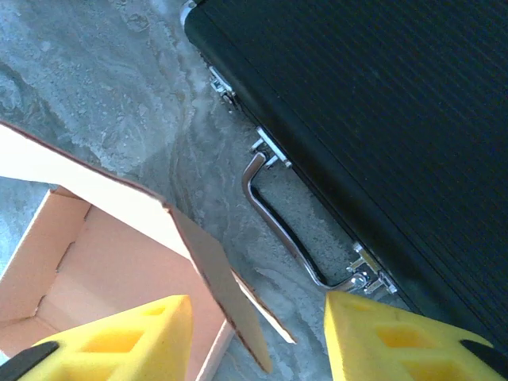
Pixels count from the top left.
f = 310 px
How much farther forward along the gripper's axis is the box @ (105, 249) than the fingertips in centimeters? Tell me briefly.
12.6cm in the pointing direction.
How far left or right should I steer the arm to line up with the box in centimeters? Tell me briefly.
Roughly 11.6cm to the left for the box.
What's the remaining forward stroke to the metal handle in centimeters? Tell me briefly.
Looks like 6.9cm.
